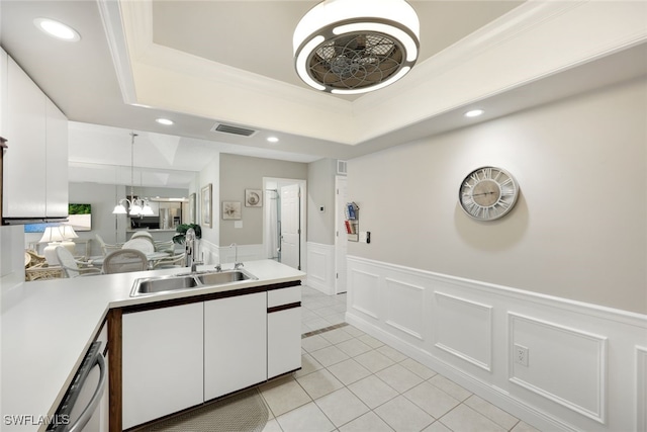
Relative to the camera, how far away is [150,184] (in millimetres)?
8672

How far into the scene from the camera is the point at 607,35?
1.25m

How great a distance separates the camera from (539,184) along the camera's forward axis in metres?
1.77

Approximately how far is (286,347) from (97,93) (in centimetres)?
231

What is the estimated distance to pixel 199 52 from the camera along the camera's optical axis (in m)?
1.87

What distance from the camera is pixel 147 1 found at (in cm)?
138

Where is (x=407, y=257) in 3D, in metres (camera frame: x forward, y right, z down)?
(2.70, 0.90, 0.44)

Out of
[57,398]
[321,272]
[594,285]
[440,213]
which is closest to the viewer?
[57,398]

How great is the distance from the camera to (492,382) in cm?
201

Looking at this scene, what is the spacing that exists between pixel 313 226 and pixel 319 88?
3630mm

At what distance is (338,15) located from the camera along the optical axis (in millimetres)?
1047

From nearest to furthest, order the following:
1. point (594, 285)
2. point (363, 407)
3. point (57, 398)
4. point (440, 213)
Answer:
point (57, 398)
point (594, 285)
point (363, 407)
point (440, 213)

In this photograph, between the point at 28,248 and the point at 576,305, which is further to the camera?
the point at 28,248

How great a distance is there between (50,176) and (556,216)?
3.33 meters

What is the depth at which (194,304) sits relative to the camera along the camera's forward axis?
1.80 meters

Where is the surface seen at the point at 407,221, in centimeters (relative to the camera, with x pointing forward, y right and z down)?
(269, 90, 5)

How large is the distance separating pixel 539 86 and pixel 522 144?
1.42ft

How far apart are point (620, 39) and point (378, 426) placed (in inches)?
102

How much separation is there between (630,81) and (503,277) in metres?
1.39

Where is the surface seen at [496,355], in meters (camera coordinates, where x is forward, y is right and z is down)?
(1.99, 1.37, 1.10)

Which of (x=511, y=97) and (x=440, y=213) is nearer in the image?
(x=511, y=97)

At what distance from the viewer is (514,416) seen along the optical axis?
1868 mm

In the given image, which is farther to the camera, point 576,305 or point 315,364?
point 315,364
